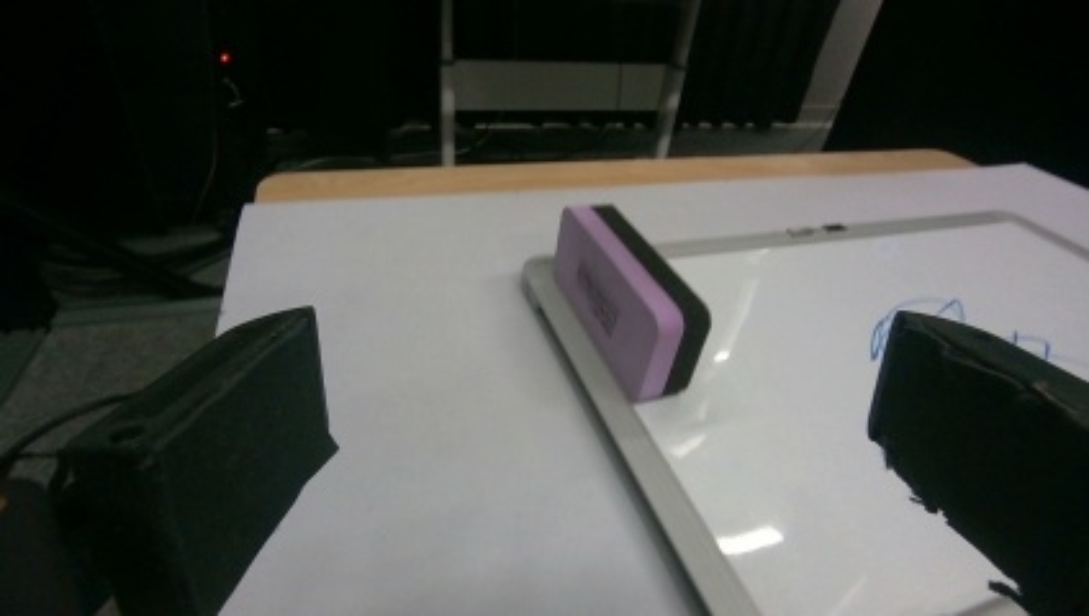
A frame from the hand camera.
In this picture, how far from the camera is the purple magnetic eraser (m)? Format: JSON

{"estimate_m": 0.239}

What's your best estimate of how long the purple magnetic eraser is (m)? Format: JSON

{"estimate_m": 0.108}

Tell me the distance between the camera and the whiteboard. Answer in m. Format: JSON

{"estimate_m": 0.215}

